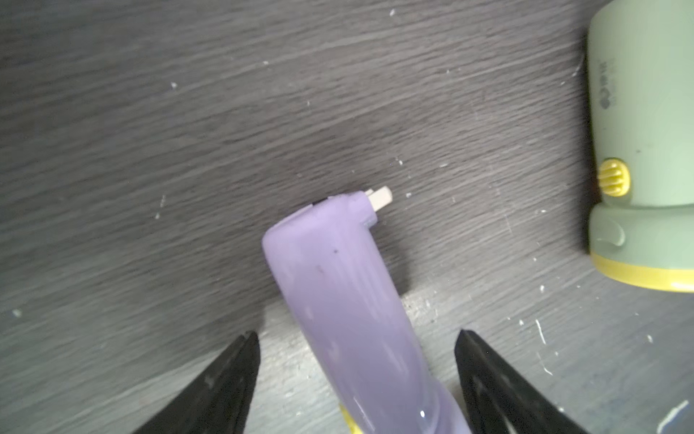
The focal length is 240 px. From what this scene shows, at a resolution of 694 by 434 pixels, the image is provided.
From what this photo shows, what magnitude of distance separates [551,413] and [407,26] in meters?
0.13

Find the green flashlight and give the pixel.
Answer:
(642, 112)

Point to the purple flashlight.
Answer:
(338, 270)

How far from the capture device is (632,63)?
0.343 feet

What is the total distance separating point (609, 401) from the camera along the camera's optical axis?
16.0cm

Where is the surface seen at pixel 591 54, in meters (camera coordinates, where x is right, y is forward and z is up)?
(0.116, 0.119, 0.070)

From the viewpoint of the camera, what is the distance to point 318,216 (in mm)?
71

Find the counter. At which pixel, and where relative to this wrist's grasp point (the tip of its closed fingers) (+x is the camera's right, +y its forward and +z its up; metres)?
(150, 112), offset (-0.073, -0.009, 0.083)

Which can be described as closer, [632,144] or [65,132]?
[65,132]

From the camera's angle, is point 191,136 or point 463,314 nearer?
point 191,136

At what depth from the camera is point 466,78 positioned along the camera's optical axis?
111 millimetres

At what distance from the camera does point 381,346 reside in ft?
0.25

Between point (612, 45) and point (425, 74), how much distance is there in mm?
86

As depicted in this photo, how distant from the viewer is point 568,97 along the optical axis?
125 mm

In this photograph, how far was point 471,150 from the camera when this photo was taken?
11.6cm

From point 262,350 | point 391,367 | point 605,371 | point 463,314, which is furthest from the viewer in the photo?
point 605,371

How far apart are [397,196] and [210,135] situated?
0.259ft

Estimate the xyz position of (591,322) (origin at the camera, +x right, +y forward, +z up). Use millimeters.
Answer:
(145, 147, -65)

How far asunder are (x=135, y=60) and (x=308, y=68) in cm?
6.0

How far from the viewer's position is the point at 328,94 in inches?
3.90
